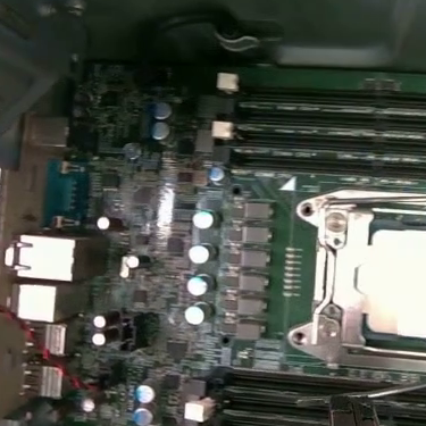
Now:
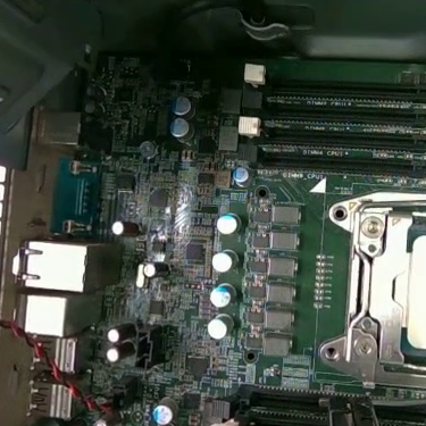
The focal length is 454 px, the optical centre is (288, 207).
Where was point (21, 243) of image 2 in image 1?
[13, 237]
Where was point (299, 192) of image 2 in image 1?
[270, 190]
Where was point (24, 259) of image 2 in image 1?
[16, 251]
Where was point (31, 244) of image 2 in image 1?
[22, 238]
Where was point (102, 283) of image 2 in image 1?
[90, 274]
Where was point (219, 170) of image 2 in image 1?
[197, 170]
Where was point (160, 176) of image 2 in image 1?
[143, 175]
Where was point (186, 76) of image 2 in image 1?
[167, 83]
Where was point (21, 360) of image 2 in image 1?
[14, 344]
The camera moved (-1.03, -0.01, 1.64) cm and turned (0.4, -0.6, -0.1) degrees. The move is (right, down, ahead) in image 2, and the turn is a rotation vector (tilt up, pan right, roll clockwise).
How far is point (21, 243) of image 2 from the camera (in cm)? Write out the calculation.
Same point in image 1: (13, 237)
Lens distortion: too large to triangulate
Estimated depth ≈ 16.4 cm
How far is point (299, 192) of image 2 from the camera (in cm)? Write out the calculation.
Same point in image 1: (270, 190)
Lens distortion: small
Corrected for the turn = (270, 190) rotated by (-0.4, 0.6, 0.1) degrees = (275, 193)
Parallax in x = 275 − 299 = -24 px
Pixels from centre = 275 − 288 = -13 px
Depth = (focal length × move right − pixels from centre × move ahead) / parallax = (454 × (-1.03) − (-13) × 1.64) / (-24) = (-467.62 − (-21.32)) / (-24) = -446.3 / (-24) = 18.6 cm
